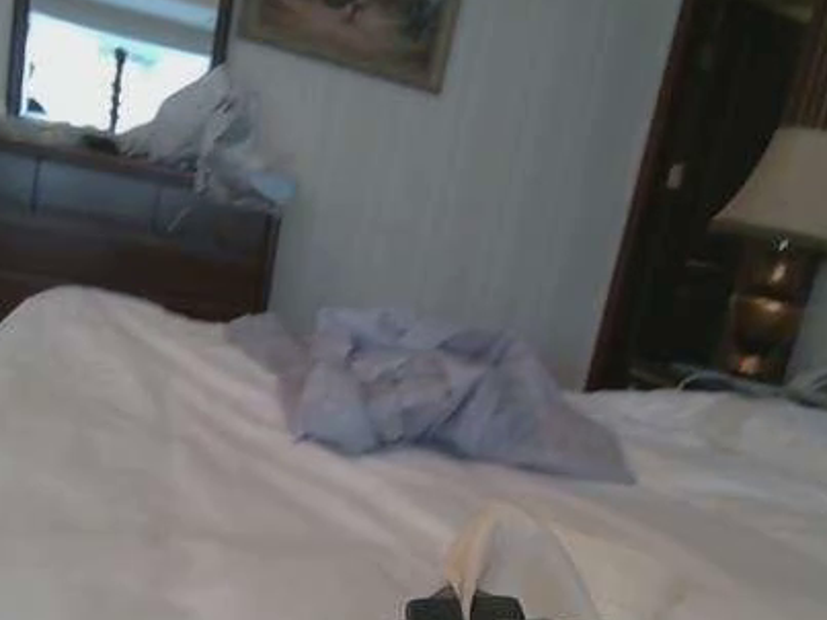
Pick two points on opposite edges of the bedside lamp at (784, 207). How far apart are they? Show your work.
Physical size ≈ 66.8 cm
Endpoints: (781, 128), (791, 353)
Size in pixels = √((791 - 781)² + (353 - 128)²) = 225 px
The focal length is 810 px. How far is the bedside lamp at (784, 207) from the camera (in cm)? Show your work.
Depth = focal length · physical size / size in pixels = 810 · 66.8 / 225 = 240.5 cm
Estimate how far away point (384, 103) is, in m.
3.171
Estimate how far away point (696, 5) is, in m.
3.294
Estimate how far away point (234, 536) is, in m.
0.503
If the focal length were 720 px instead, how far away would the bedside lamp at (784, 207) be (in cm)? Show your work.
Depth = focal length · physical size / size in pixels = 720 · 66.8 / 225 = 213.8 cm
